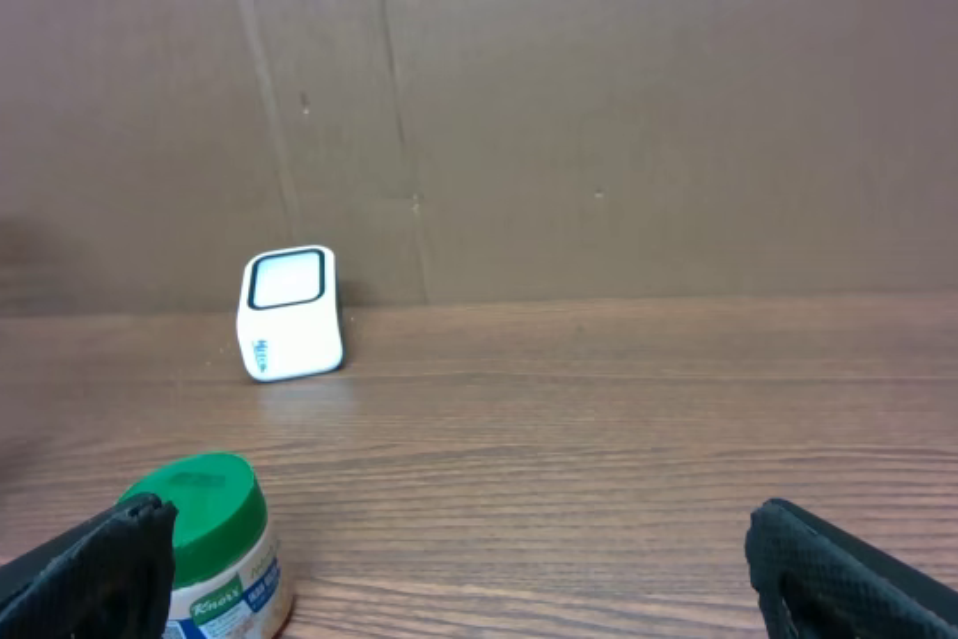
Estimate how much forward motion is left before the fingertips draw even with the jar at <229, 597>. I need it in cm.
10.8 centimetres.
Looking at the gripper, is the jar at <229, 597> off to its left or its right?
Left.
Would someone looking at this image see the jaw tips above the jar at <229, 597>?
Yes.
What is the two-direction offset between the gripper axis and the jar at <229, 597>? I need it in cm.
11.1 centimetres to the left, 15.0 centimetres down.
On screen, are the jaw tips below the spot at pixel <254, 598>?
No.
